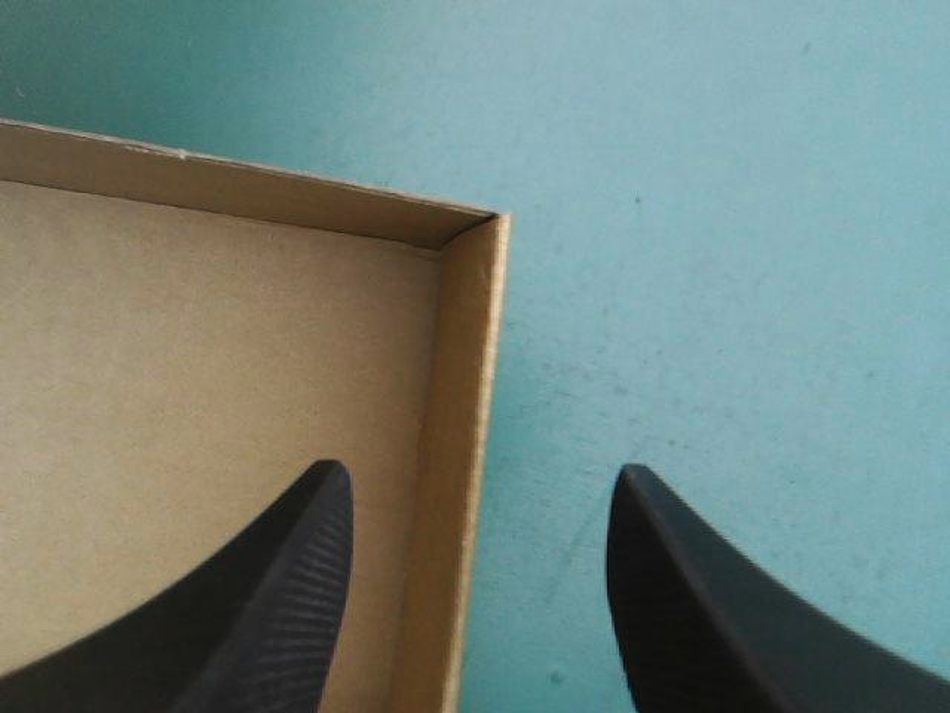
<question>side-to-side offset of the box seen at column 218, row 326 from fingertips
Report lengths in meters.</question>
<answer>0.088 m to the left</answer>
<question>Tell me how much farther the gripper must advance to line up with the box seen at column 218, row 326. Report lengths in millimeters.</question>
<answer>approximately 130 mm</answer>
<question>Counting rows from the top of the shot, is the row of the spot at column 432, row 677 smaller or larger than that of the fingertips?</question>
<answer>larger</answer>
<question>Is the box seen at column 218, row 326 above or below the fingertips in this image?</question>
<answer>above</answer>
